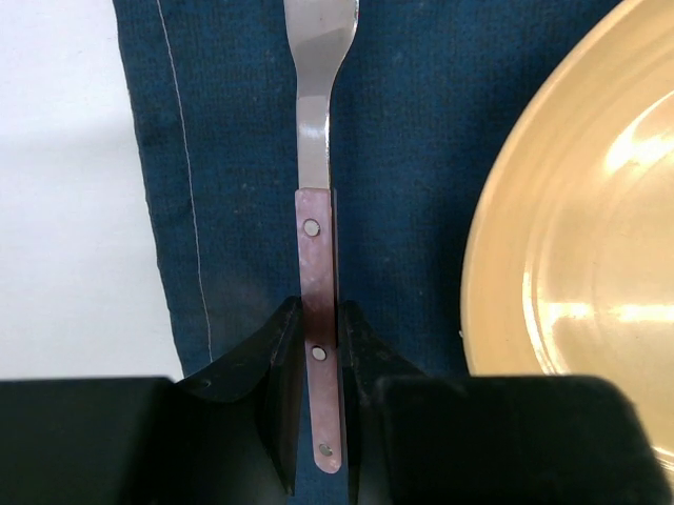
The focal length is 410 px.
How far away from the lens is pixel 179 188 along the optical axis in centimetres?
16.3

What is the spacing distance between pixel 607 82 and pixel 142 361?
20.9 cm

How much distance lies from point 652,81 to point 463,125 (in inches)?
2.02

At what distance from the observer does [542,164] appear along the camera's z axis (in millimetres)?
121

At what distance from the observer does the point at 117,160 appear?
0.552 feet

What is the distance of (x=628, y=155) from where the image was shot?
12.1 centimetres

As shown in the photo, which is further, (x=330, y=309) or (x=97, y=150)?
(x=97, y=150)

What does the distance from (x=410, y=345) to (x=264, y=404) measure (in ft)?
0.322

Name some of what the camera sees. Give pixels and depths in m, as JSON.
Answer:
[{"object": "placemat", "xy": [232, 158], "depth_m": 0.155}, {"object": "plate", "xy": [569, 263], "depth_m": 0.132}, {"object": "fork", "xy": [316, 158], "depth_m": 0.125}]

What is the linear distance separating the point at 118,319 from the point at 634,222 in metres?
0.207

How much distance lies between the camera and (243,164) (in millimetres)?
154

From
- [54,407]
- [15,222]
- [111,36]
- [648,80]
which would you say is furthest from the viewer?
[15,222]

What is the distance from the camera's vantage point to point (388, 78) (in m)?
0.135

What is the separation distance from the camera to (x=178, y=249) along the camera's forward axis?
17.1 centimetres

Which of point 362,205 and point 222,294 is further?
point 222,294

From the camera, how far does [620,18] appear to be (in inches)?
4.00

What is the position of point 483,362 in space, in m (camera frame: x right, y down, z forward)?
(0.046, 0.033, 0.131)

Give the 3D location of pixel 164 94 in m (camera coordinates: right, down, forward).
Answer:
(-0.066, -0.062, 0.155)
